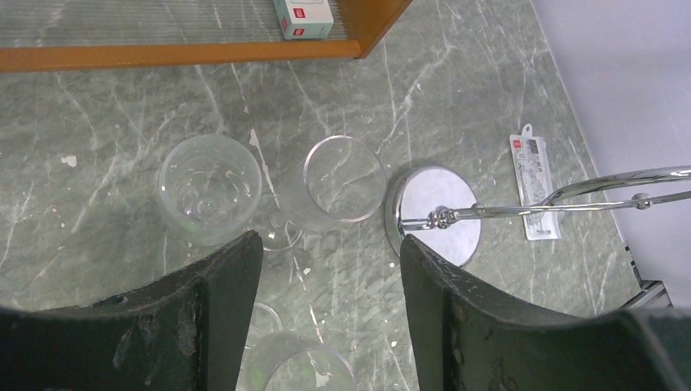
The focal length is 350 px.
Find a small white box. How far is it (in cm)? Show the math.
Position in the image: (305, 18)
Endpoints: (279, 19), (332, 19)
Apparent span = 332 − 279 = 53 px
Real span ≈ 6.5 cm
Depth = focal length × real span / apparent span = 350 × 6.5 / 53 = 42.9 cm
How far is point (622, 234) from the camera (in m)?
0.669
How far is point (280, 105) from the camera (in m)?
0.429
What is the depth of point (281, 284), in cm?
38.8
